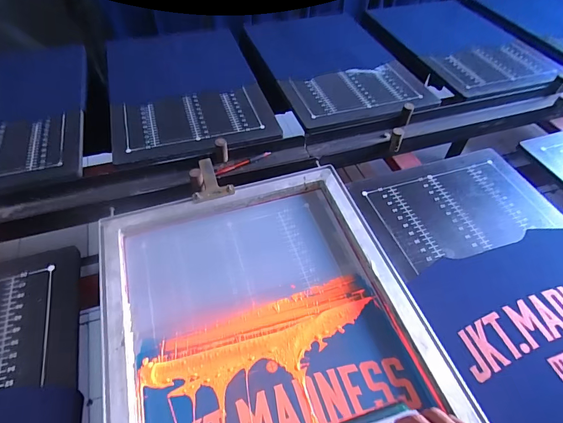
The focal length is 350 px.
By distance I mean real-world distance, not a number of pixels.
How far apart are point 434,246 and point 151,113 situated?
2.358 ft

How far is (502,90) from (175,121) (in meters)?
0.871

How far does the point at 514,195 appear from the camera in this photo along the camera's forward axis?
722 millimetres

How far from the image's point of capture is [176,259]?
0.612 m

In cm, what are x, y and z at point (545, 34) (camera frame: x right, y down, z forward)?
(89.5, -60.2, 121.6)

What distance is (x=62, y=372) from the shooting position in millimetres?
494

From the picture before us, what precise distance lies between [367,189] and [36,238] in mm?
653

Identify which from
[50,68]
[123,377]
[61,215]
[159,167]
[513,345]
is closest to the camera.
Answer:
[123,377]

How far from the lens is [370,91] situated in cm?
95.5

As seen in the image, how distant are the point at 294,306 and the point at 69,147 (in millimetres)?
625

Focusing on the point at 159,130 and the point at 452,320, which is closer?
the point at 452,320

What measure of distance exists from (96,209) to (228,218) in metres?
0.264

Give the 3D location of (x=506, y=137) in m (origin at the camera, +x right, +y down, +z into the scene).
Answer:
(0.613, -0.199, 0.963)

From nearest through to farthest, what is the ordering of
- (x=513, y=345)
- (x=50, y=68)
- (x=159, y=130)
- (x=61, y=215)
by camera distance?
1. (x=513, y=345)
2. (x=61, y=215)
3. (x=159, y=130)
4. (x=50, y=68)

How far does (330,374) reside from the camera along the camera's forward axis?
1.615 ft

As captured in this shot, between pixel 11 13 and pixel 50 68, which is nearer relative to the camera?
pixel 50 68

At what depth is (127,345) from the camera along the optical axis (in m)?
0.508

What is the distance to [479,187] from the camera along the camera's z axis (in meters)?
0.745

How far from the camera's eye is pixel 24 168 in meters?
0.736

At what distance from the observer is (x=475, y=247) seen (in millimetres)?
646

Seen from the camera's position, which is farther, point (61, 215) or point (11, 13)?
point (11, 13)

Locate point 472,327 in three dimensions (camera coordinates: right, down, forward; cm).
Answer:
(30.5, 18.5, 55.3)

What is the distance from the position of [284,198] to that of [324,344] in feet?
0.966
